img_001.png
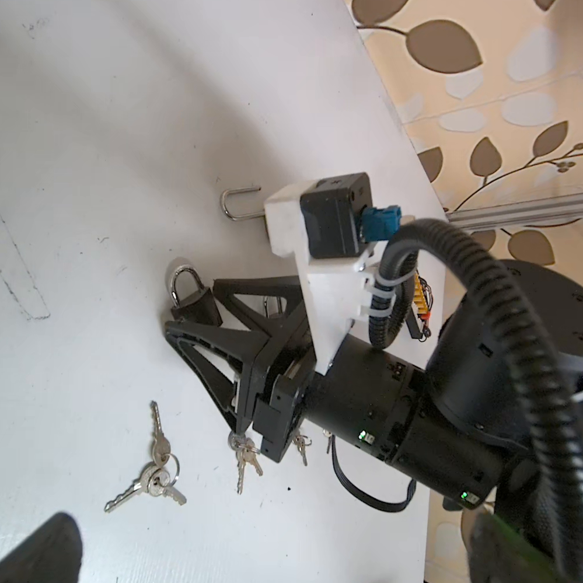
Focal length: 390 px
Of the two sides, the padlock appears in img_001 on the left.
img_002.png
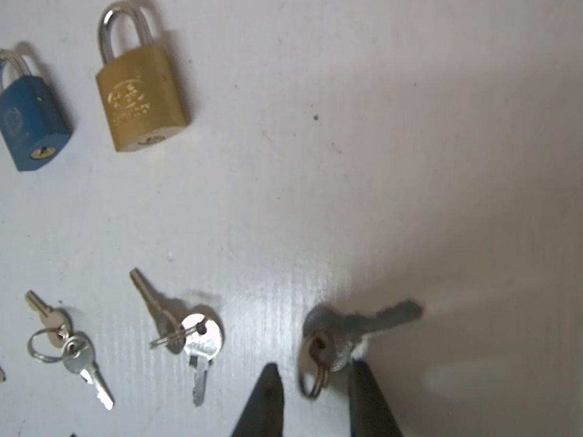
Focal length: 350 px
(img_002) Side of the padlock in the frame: left.
